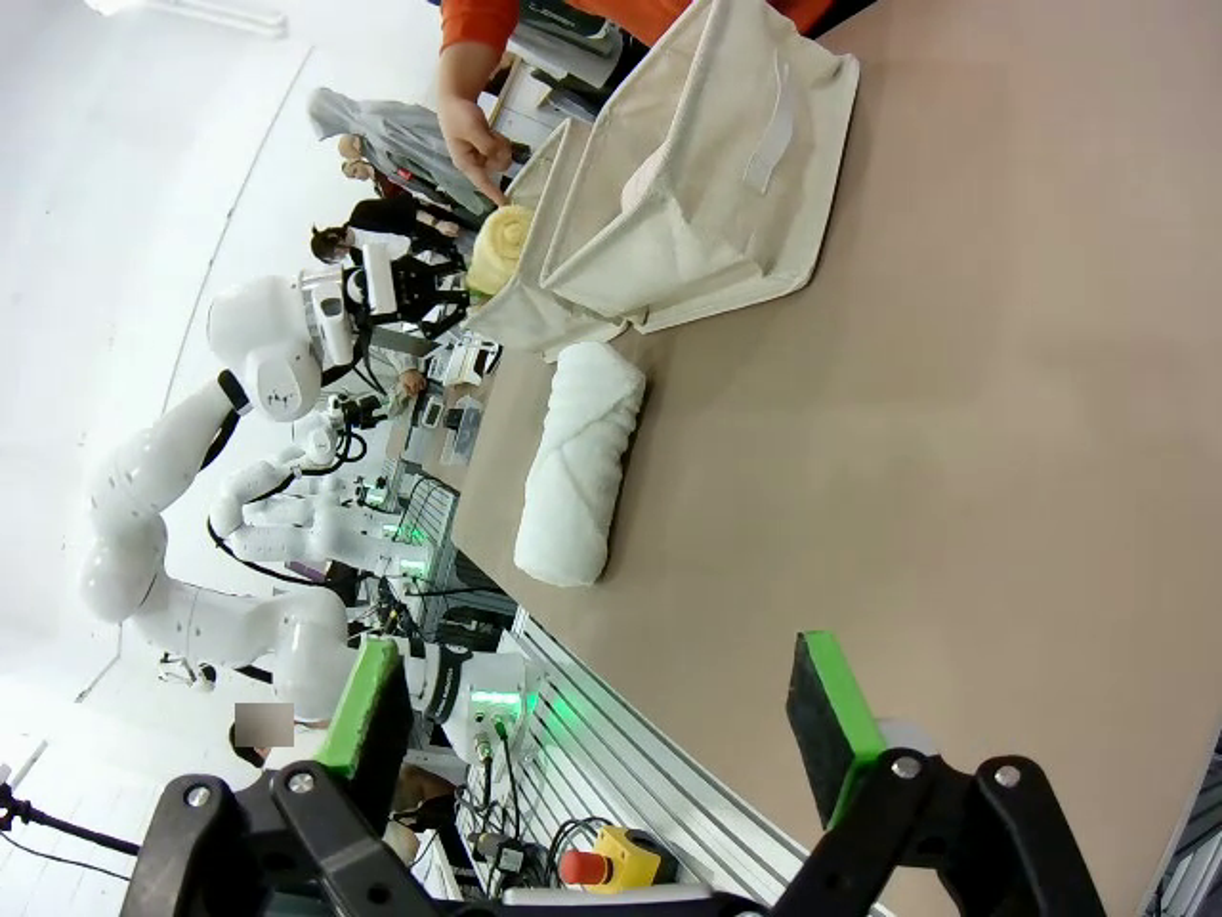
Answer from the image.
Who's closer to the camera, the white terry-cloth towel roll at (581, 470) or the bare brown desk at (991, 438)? The bare brown desk.
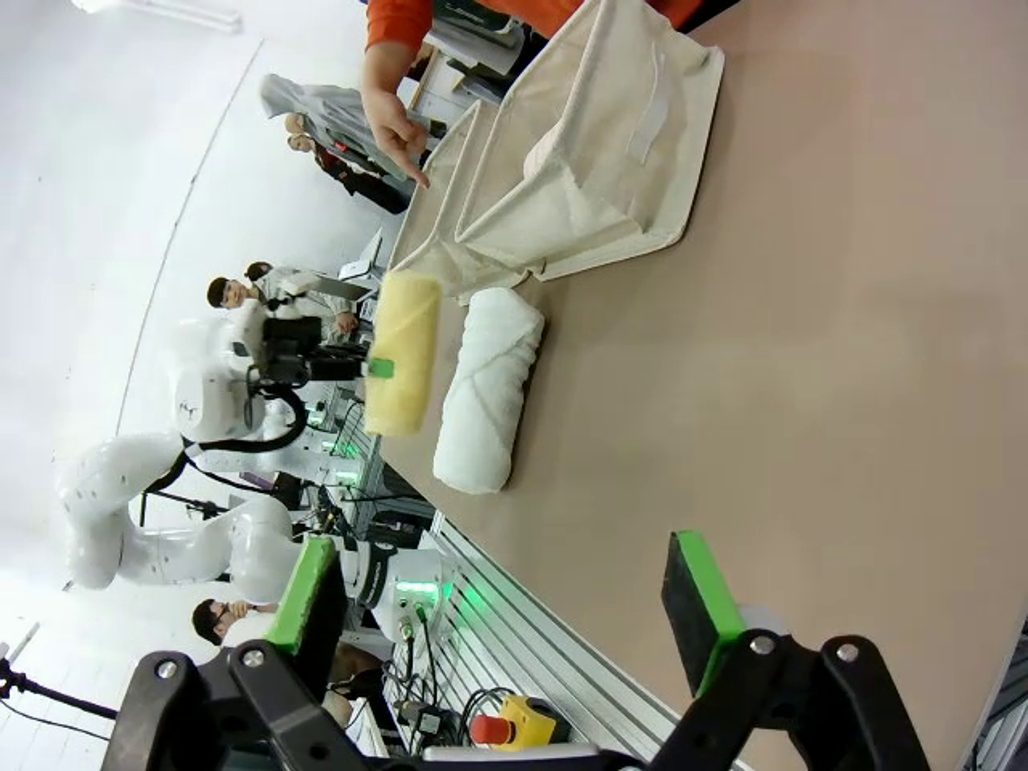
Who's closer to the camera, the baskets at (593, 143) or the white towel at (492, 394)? The baskets.
